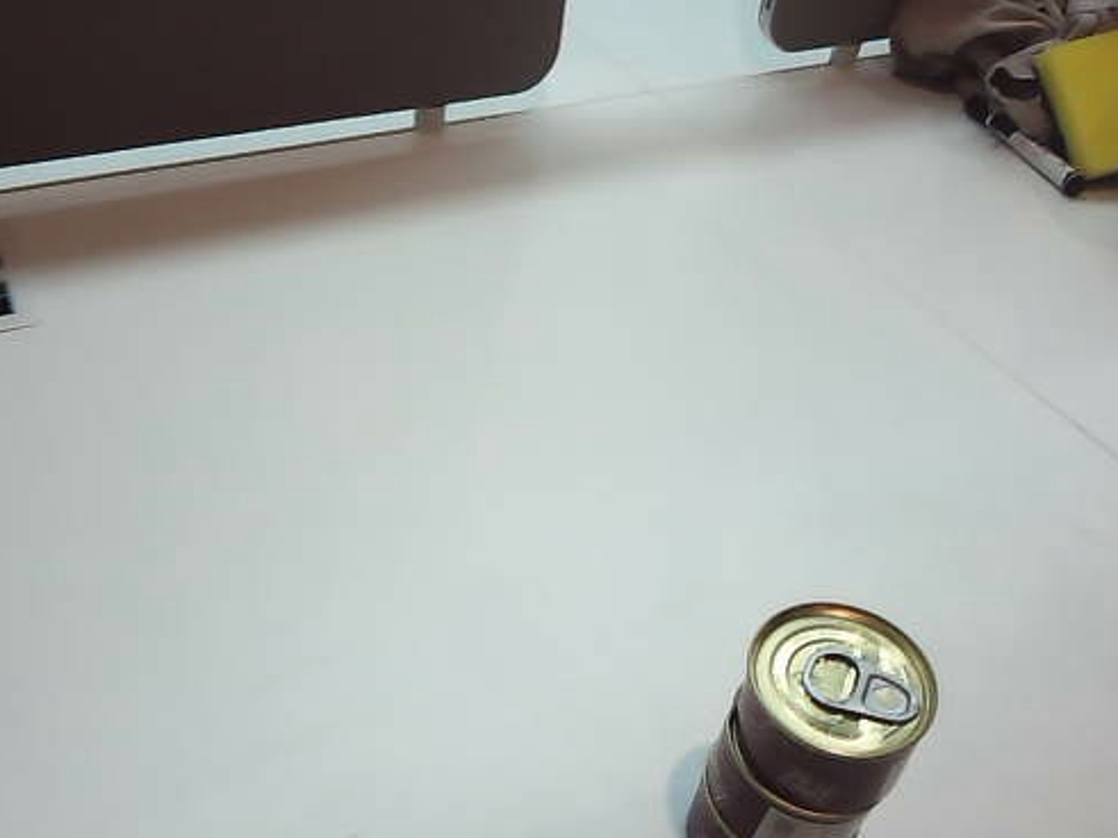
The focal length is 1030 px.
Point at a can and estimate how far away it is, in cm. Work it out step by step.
Location: (839, 695)
Edge pixels: (784, 798), (876, 614)
Size in pixels = √((876 - 784)² + (798 - 614)²) = 206 px
Physical size ≈ 6.3 cm
Distance from the camera = focal length · physical size / size in pixels = 1030 · 6.3 / 206 = 31.5 cm
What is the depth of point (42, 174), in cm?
69.8
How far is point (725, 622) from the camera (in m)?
0.457
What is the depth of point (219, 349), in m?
0.575
